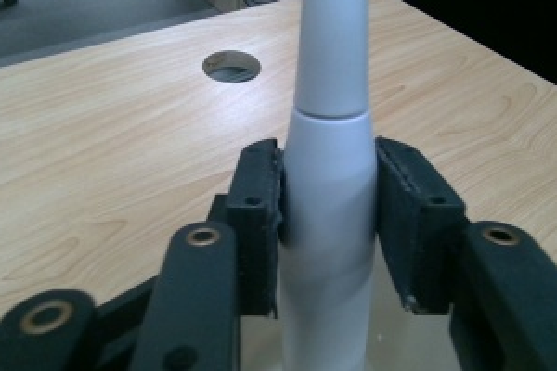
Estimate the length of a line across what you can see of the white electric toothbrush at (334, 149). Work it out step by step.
Actual size: about 2.0 cm
Opposite edges: (284, 148), (374, 151)
Size in pixels = sqrt((374 - 284)^2 + (151 - 148)^2) = 90 px
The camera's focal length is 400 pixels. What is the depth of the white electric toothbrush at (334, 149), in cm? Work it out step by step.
Depth = focal length * actual size / size in pixels = 400 * 2.0 / 90 = 8.9 cm
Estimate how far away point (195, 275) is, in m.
0.06
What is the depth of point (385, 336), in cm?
19.5
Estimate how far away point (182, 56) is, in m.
0.35
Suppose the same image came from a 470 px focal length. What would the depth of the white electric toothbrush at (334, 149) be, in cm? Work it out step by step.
Depth = focal length * actual size / size in pixels = 470 * 2.0 / 90 = 10.4 cm
